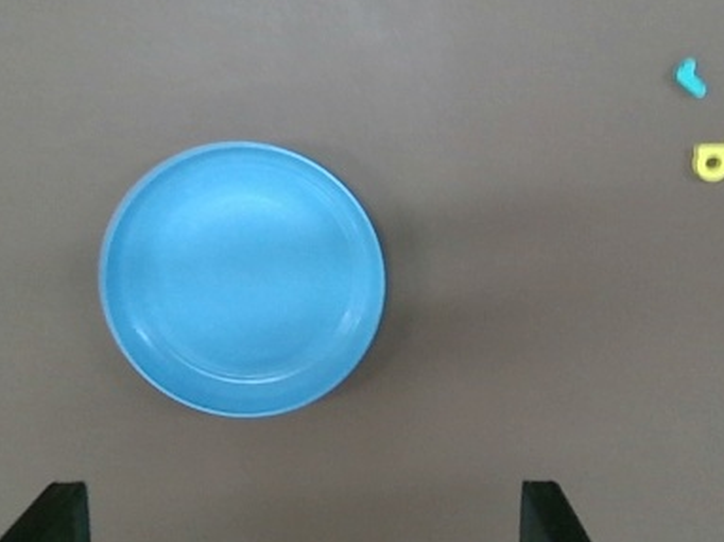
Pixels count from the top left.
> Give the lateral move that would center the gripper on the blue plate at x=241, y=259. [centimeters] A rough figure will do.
Estimate: 7 centimeters to the left.
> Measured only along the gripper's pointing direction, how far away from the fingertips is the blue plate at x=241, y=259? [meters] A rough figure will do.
Close to 0.37 meters.
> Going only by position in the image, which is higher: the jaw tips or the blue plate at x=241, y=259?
The blue plate at x=241, y=259 is higher in the image.
